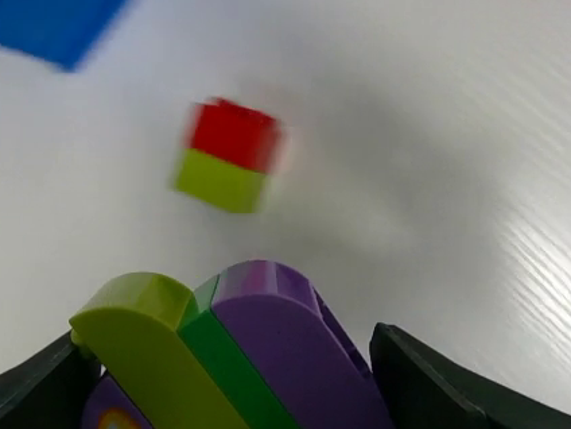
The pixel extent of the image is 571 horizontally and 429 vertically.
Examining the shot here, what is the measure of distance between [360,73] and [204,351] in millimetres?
167

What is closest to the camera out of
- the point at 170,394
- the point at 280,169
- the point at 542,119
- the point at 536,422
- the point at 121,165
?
the point at 536,422

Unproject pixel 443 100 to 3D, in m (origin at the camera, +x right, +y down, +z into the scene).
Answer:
(0.066, -0.047, 0.231)

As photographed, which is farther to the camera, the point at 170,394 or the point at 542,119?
the point at 542,119

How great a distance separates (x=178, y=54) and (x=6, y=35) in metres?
0.078

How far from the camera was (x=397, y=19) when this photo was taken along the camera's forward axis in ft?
0.774

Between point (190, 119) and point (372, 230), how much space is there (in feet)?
0.337

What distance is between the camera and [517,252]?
0.733ft

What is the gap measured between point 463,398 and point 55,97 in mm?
263

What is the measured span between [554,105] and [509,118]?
0.016 m

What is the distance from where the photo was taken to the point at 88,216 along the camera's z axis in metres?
0.278

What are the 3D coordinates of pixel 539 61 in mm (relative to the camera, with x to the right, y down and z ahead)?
(100, -60, 222)

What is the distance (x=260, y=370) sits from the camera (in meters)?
0.110

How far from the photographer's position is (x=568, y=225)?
219 millimetres

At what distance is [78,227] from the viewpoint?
27.9 centimetres

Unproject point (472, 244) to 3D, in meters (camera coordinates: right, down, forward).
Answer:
(0.078, 0.013, 0.228)

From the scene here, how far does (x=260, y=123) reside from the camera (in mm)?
221

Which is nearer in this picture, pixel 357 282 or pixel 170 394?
pixel 170 394

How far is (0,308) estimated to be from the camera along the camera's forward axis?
29.4 centimetres

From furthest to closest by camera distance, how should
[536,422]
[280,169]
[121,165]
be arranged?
[121,165] → [280,169] → [536,422]

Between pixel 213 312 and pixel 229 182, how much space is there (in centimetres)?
12.1

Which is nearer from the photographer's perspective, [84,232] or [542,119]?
[542,119]

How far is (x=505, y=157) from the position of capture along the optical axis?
225 millimetres
